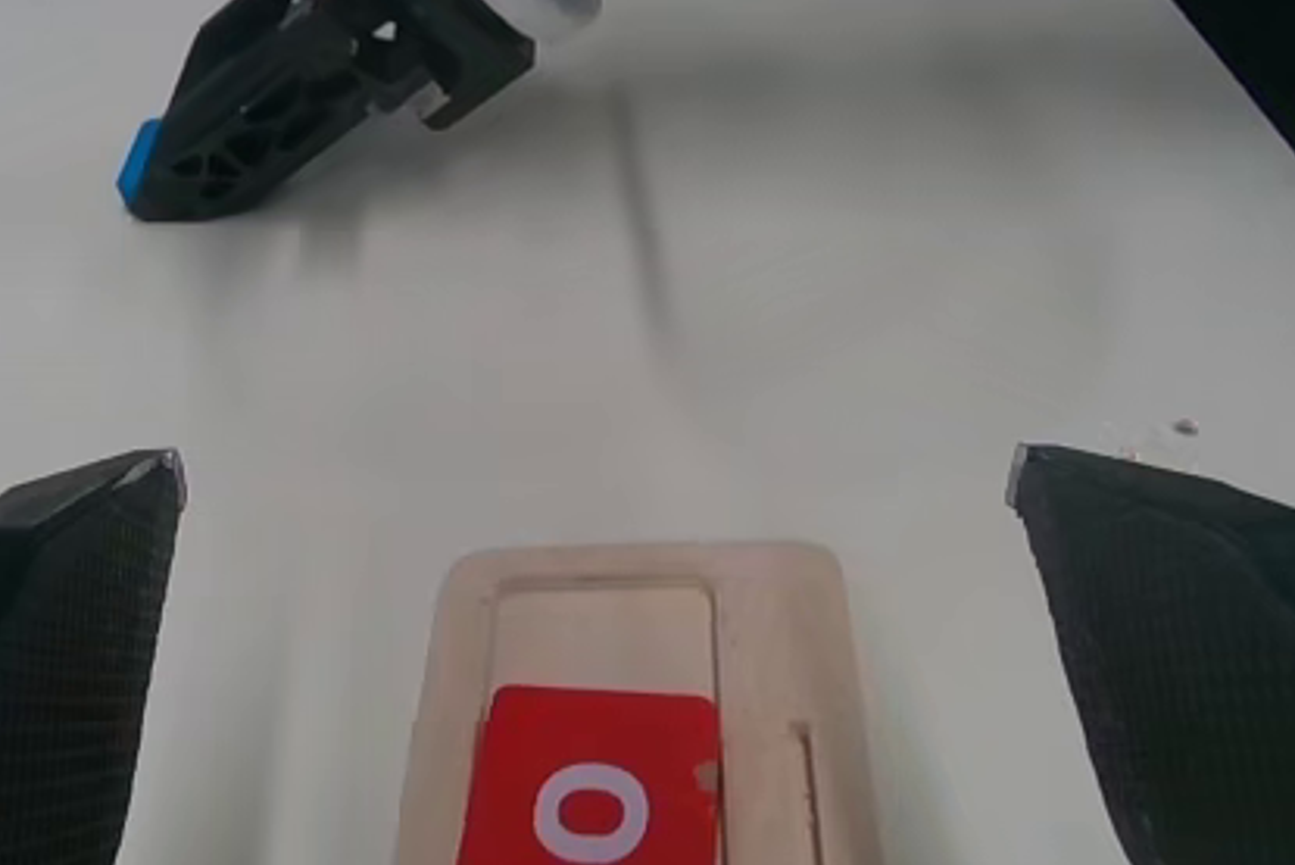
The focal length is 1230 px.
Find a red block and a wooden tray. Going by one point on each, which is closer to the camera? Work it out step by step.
Red block: pixel (594, 785), depth ≈ 15.3 cm
Wooden tray: pixel (737, 622), depth ≈ 17.7 cm
Depths: 15.3 < 17.7
Answer: red block
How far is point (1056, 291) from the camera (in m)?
0.228
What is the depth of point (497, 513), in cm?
20.9
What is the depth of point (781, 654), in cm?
17.1
